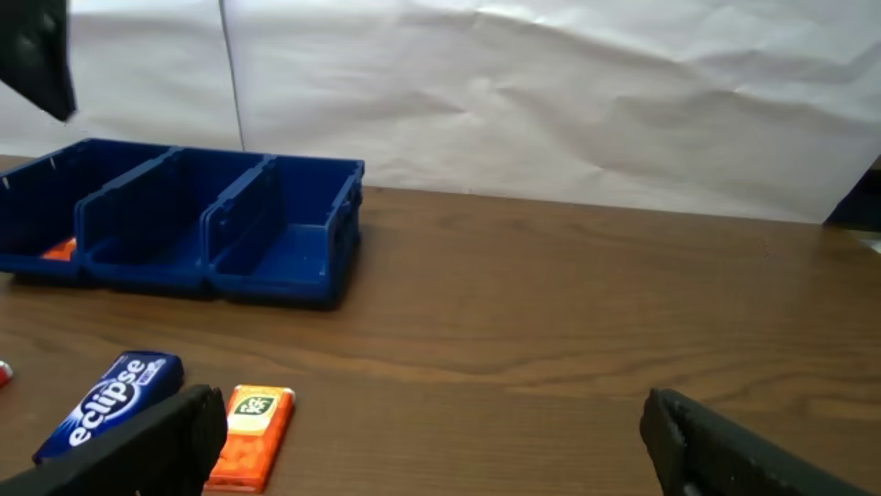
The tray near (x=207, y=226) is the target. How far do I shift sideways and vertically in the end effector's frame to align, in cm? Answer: Shift 18.2 cm left and 7.2 cm down.
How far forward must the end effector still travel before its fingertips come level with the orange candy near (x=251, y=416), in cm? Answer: Roughly 11.0 cm.
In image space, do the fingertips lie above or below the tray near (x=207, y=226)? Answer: In the picture, the fingertips are below the tray near (x=207, y=226).
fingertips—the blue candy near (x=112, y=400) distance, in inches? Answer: That's about 9.9 in.
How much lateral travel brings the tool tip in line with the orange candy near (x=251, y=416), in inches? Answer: Something like 4.4 in left.
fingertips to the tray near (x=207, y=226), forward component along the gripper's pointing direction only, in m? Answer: I'd say 0.236 m.
